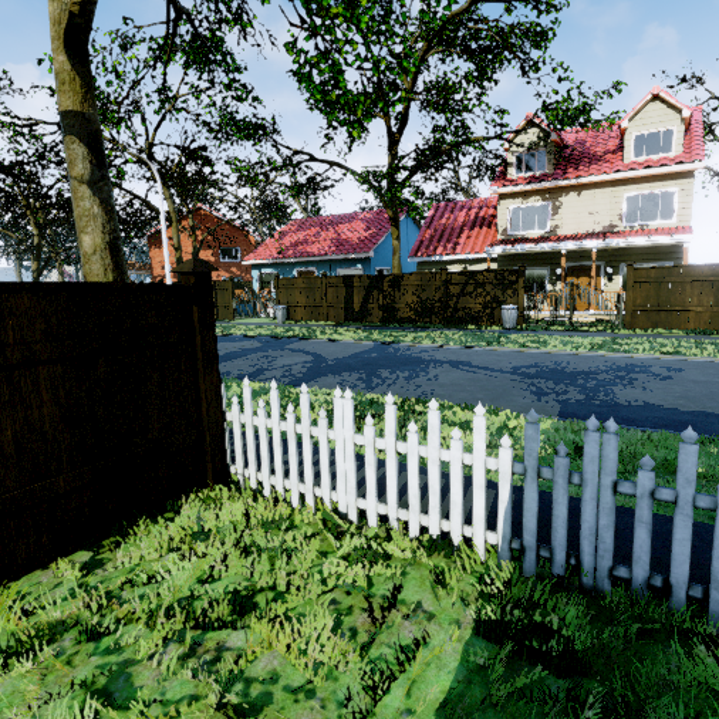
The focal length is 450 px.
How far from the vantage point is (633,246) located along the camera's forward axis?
1867 cm

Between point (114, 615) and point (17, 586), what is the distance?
67 cm

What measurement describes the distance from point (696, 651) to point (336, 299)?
21.9m

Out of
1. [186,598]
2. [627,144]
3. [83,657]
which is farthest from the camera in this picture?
[627,144]

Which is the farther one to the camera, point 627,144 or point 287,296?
point 287,296

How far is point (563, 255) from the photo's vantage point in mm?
19078

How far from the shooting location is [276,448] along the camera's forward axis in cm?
444

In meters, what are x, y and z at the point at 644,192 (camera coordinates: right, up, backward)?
(12.13, 7.12, -18.58)

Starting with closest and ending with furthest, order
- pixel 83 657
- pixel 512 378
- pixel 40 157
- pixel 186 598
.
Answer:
pixel 83 657
pixel 186 598
pixel 512 378
pixel 40 157

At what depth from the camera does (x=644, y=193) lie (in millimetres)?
18611

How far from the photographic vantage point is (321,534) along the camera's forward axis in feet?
12.8

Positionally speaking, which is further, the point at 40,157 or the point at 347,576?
the point at 40,157

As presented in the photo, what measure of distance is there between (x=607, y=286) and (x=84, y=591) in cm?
2180

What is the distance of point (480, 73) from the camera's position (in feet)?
66.7

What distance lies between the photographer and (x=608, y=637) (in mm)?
2387

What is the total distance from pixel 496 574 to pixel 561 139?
889 inches

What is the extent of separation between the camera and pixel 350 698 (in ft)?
7.52

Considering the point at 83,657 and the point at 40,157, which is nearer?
the point at 83,657

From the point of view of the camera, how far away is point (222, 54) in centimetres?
2159

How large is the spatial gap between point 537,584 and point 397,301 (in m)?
19.1

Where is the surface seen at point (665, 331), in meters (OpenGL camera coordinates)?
(10.71, 0.98, -15.33)

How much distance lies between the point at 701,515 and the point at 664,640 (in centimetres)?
173

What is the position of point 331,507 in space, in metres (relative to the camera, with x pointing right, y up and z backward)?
(-0.24, -1.35, -4.20)
